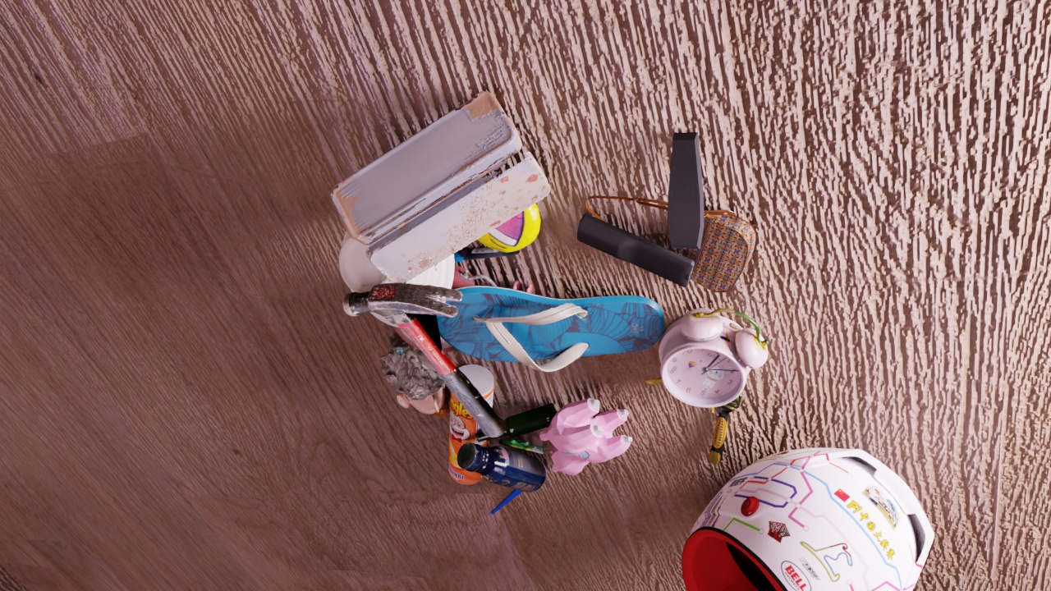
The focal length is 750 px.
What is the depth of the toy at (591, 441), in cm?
108.2
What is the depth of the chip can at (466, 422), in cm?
115.0
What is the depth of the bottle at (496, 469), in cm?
114.4
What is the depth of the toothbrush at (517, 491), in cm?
126.7
